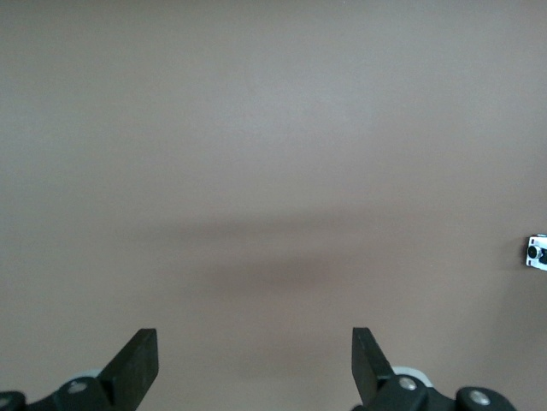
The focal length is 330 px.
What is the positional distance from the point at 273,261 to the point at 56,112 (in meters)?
0.424

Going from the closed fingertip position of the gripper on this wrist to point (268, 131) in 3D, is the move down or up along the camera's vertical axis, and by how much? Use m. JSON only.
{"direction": "up", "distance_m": 0.186}

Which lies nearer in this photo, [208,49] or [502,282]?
[208,49]

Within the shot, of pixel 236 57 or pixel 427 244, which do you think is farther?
pixel 427 244

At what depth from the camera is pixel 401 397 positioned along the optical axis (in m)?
0.097

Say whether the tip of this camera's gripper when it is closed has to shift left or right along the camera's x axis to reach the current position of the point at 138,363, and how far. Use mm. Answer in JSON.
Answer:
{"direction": "left", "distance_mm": 44}

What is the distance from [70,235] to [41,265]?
0.249 ft

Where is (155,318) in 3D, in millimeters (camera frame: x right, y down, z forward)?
(-211, 189, 574)

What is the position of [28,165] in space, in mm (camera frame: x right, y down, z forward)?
(-404, -71, 536)

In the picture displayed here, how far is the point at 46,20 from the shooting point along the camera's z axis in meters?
0.504

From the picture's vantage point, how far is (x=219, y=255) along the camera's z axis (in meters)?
0.559

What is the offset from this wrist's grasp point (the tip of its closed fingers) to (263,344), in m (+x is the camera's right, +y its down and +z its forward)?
(-0.012, 0.176, 0.418)

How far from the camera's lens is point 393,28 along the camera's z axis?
1.663 feet

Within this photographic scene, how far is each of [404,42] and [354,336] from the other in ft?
1.643

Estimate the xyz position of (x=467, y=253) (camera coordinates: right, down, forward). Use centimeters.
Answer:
(32.6, 7.4, 55.9)

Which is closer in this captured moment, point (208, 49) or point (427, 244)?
point (208, 49)

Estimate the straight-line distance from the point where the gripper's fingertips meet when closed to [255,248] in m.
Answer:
0.394

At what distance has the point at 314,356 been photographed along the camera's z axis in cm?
58.5

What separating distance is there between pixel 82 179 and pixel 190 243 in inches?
8.04

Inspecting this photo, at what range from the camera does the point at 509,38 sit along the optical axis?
1.672ft

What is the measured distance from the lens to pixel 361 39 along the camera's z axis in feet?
1.671

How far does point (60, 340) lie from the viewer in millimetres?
580

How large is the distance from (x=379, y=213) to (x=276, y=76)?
0.276 m

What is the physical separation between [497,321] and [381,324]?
0.204 metres

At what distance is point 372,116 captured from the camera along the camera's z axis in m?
0.526
